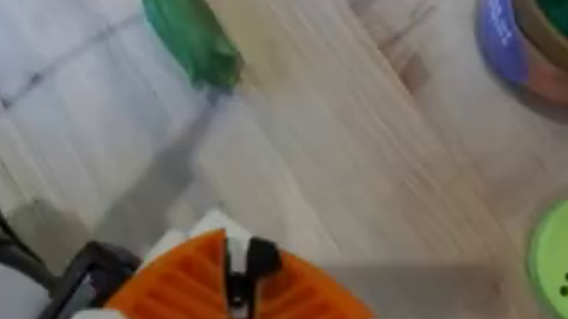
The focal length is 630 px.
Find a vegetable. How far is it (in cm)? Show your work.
Location: (191, 26)
Edges: (164, 44), (212, 10)
Size in pixels = √((212 − 164)² + (44 − 10)²) = 59 px
Real size ≈ 3.6 cm
Distance = focal length × real size ÷ size in pixels = 630 × 3.6 ÷ 59 = 38.4 cm
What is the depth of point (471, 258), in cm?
39.0
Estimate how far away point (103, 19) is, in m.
0.423
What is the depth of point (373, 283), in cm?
39.5
